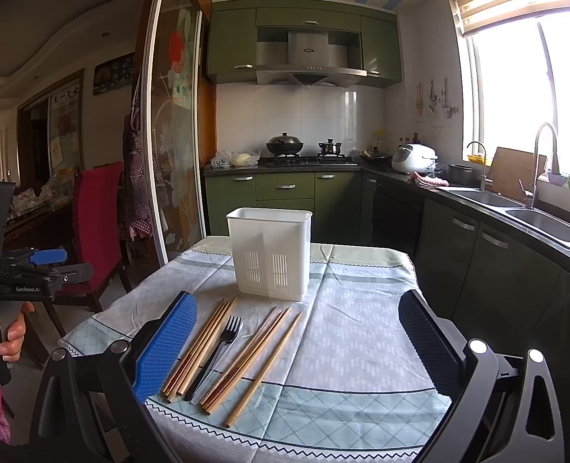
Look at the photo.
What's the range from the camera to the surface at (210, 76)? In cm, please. Somewhere near 175 cm.
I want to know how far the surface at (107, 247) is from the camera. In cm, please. About 108 cm.
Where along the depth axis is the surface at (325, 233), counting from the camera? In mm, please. Somewhere near 2091 mm.
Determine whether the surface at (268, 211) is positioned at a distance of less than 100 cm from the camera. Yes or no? Yes
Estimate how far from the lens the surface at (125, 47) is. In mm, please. Maybe 1791 mm.
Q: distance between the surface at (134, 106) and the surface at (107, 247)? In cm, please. Just about 80 cm.
